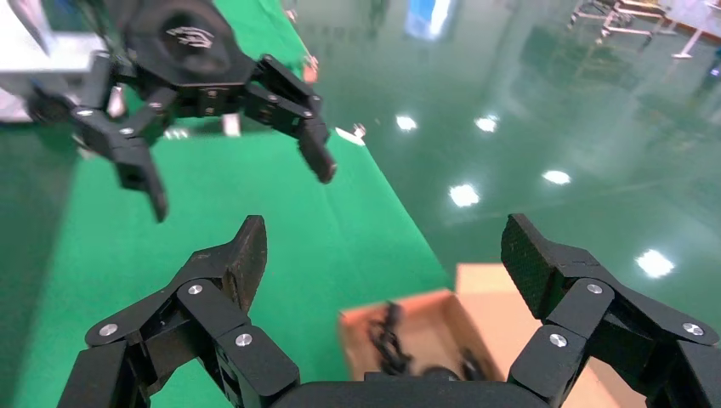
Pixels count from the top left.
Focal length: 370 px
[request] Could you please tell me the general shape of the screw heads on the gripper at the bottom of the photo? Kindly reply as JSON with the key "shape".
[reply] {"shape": "round"}
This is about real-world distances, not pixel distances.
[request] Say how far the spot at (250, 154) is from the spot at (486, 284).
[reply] 50.8 cm.
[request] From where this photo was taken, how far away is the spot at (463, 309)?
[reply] 52.7 cm.
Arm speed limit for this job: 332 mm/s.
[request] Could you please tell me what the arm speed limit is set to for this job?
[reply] 332 mm/s
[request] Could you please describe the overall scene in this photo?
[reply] A black two-jawed gripper is seen from above a green-covered surface, with an open cardboard box holding dark items below it. Another black robotic gripper hangs at the upper left. Beyond the green surface is a shiny green floor reflecting bright lights.
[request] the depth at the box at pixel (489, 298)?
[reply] 56.5 cm.
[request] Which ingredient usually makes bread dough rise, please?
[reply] Yeast
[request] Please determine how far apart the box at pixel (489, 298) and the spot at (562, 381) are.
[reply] 52.9 cm.
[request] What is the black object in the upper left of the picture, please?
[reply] Another robotic gripper
